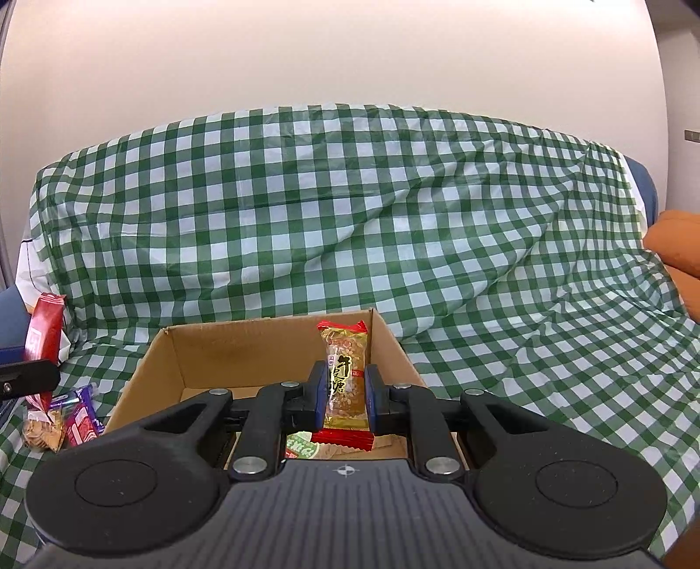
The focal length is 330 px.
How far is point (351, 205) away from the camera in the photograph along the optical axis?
62.4 centimetres

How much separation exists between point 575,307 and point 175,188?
92.4 centimetres

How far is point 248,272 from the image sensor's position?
587 millimetres

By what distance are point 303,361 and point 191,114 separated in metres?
0.62

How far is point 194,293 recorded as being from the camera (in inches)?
22.92

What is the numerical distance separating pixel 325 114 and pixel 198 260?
0.39 meters

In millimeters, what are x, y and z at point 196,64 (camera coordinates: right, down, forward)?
(-362, -552, 583)

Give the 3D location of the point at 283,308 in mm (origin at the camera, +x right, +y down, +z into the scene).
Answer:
(-119, 28, 611)

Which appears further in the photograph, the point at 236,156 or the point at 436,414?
the point at 236,156

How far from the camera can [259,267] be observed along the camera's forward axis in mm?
590

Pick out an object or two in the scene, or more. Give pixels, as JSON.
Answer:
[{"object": "red packet", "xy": [44, 328]}]

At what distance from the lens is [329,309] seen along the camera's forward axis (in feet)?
1.98

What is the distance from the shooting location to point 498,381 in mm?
460

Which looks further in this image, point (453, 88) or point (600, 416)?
point (453, 88)

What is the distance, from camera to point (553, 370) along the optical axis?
47.1 centimetres

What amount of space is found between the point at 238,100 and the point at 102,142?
373 mm

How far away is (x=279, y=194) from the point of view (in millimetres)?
603

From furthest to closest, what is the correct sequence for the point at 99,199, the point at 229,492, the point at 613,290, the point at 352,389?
the point at 613,290 → the point at 99,199 → the point at 352,389 → the point at 229,492
